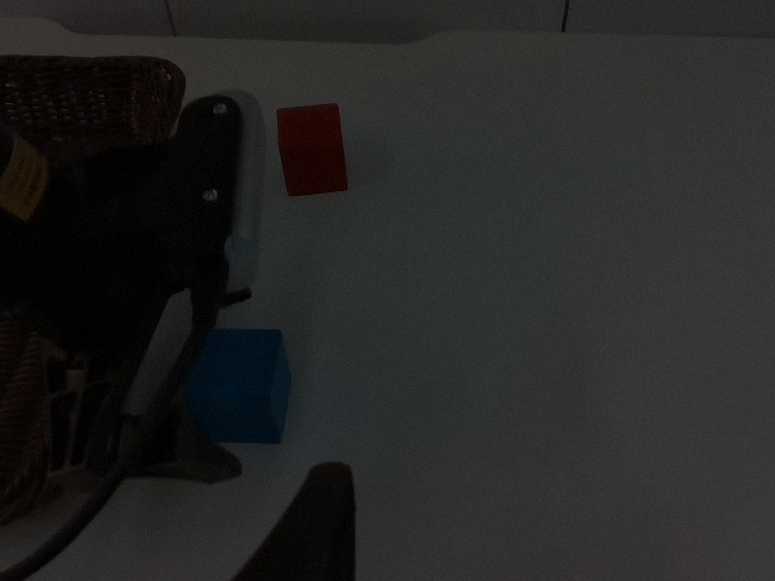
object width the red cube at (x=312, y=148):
4.8 centimetres.
